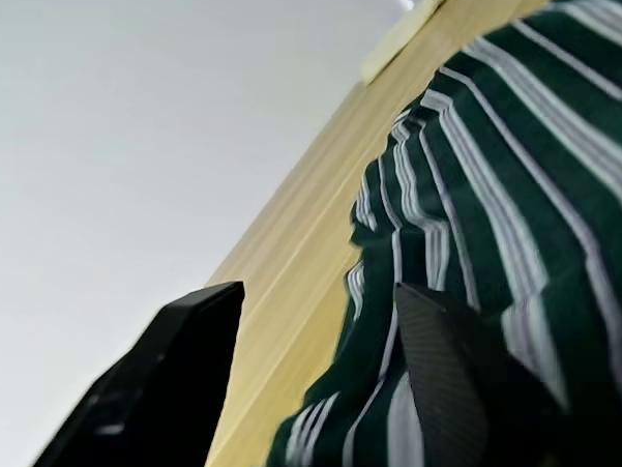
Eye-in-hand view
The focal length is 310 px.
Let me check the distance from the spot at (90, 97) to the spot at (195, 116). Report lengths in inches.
6.3 in
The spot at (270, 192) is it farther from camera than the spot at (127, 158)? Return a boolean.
True
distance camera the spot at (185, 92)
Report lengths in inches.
22.8 in
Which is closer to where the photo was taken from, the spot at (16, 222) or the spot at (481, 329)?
The spot at (481, 329)
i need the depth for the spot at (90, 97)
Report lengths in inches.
21.0 in
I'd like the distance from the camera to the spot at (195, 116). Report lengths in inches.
23.1 in
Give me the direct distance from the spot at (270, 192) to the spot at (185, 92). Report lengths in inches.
9.0 in
